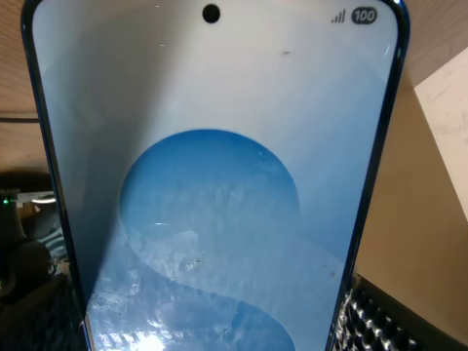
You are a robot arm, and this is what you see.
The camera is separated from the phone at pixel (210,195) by 7.3 centimeters.
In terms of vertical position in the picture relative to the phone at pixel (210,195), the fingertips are further down.
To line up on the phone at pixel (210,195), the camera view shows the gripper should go up.
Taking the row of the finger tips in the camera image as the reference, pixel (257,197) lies above it.
